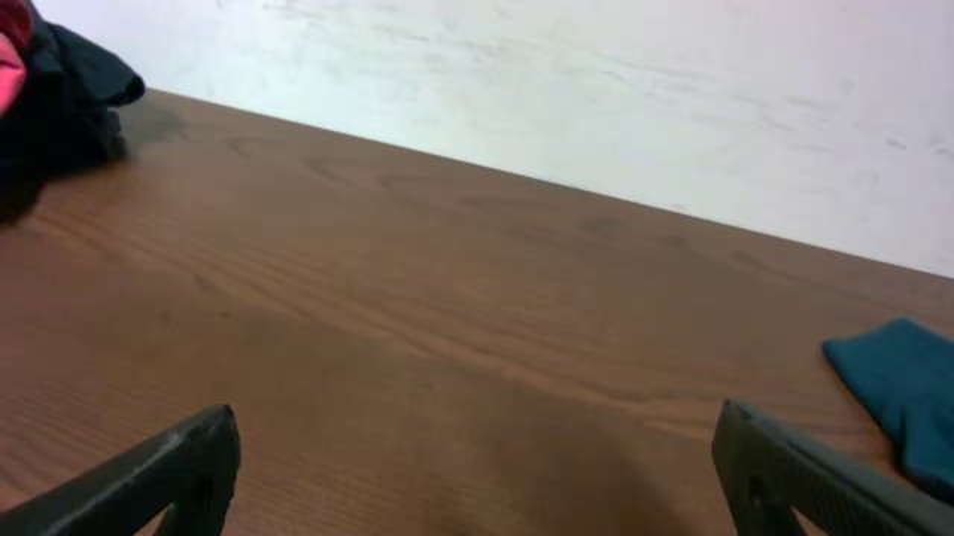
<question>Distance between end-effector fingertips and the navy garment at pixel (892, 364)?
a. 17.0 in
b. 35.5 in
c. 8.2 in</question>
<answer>a</answer>
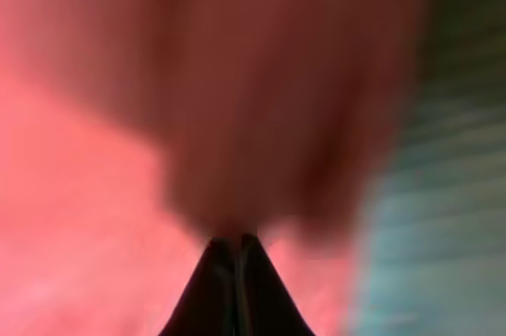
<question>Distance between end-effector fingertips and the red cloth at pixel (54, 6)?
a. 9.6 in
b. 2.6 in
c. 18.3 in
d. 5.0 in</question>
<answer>b</answer>
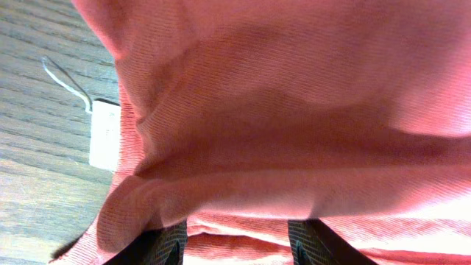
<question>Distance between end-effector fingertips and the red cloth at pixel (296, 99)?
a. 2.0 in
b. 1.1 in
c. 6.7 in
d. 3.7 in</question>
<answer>a</answer>
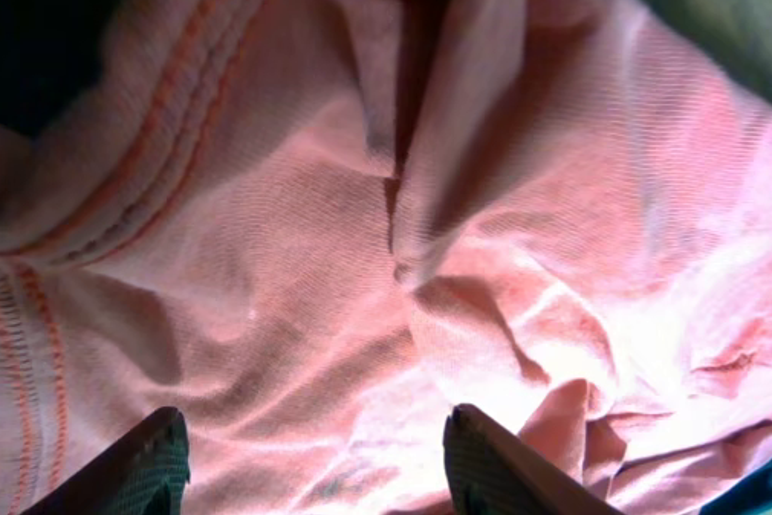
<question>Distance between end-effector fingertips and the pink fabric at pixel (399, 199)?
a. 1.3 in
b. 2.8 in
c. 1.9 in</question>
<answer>c</answer>
